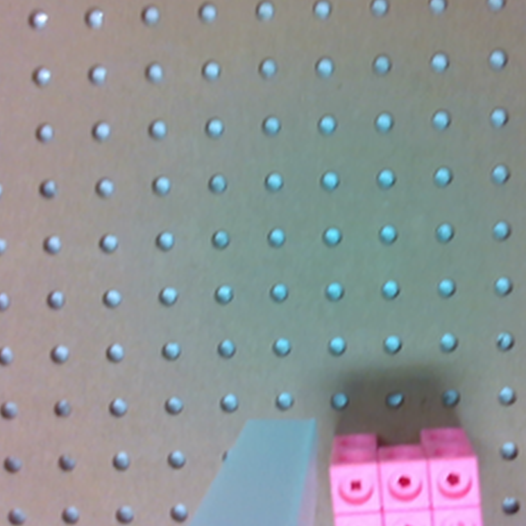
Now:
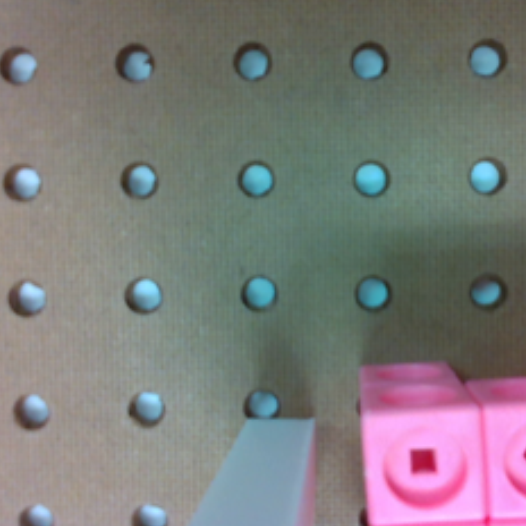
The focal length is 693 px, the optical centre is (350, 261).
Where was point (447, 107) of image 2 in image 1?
[373, 312]
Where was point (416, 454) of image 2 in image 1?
[353, 482]
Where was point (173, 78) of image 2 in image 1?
[242, 301]
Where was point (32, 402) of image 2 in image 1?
[176, 455]
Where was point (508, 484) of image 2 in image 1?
[390, 494]
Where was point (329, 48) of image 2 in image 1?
[316, 286]
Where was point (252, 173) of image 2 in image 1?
[280, 344]
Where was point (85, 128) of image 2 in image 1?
[201, 325]
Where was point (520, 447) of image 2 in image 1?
[395, 479]
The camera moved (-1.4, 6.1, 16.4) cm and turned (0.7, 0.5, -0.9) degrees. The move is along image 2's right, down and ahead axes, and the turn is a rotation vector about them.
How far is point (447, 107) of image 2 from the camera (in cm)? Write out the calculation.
Same point in image 1: (373, 312)
Lens distortion: small
Without the rotation = (373, 312) rotated by (-0.7, -0.5, 0.9) degrees = (366, 321)
Disparity in y = 321 - 107 = 214 px
Pixels from centre = 321 - 261 = 60 px
Depth = (focal length * move down - pixels from centre * move ahead) / disparity = (693 * 6.1 - 60 * 16.4) / 214 = (4227.3 - 984) / 214 = 3243.3 / 214 = 15.2 cm
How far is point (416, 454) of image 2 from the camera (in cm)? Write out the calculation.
Same point in image 1: (353, 482)
Lens distortion: small
Without the rotation = (353, 482) rotated by (-0.7, -0.5, 0.9) degrees = (343, 491)
Disparity in x = 343 - 416 = -73 px
Pixels from centre = 343 - 350 = -7 px
Depth = (focal length * move right - pixels from centre * move ahead) / disparity = (693 * (-1.4) - (-7) * 16.4) / (-73) = (-970.2 - (-114.8)) / (-73) = -855.4 / (-73) = 11.7 cm
